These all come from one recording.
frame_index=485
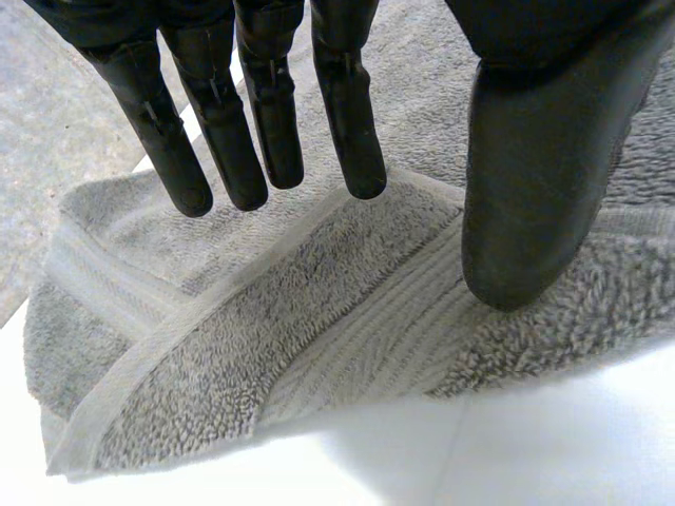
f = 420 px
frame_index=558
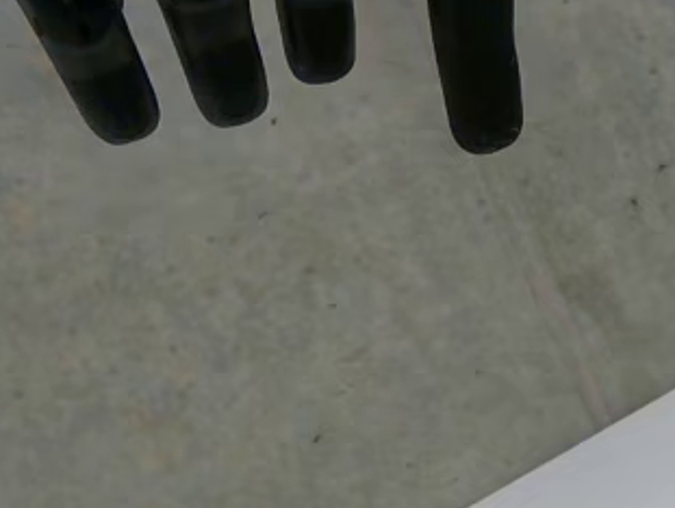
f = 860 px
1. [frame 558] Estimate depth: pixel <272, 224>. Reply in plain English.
From the lens, pixel <272, 224> is about 64.4 cm away.
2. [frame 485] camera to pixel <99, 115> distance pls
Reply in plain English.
From the lens, pixel <99, 115> is about 52.5 cm away.
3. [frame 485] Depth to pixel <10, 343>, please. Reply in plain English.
By my estimate, pixel <10, 343> is 43.1 cm from the camera.
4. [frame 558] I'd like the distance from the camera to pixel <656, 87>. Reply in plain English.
The distance between the lens and pixel <656, 87> is 73.2 cm.
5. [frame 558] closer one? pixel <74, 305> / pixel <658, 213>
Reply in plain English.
Comparing pixel <74, 305> with pixel <658, 213>, the nearer to the camera is pixel <74, 305>.
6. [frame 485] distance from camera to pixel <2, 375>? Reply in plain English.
The camera sees pixel <2, 375> at a depth of 38.9 cm.
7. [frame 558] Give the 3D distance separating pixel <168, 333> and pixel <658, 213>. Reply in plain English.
The segment joining pixel <168, 333> and pixel <658, 213> has a length of 42.3 cm.
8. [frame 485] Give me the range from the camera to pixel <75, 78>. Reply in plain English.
The estimated depth of pixel <75, 78> from the camera is 50.3 cm.
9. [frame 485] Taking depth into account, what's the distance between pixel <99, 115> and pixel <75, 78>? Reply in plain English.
From pixel <99, 115> to pixel <75, 78> it is 4.7 cm.
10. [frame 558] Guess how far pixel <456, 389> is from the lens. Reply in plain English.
The range from the camera to pixel <456, 389> is 67.1 cm.
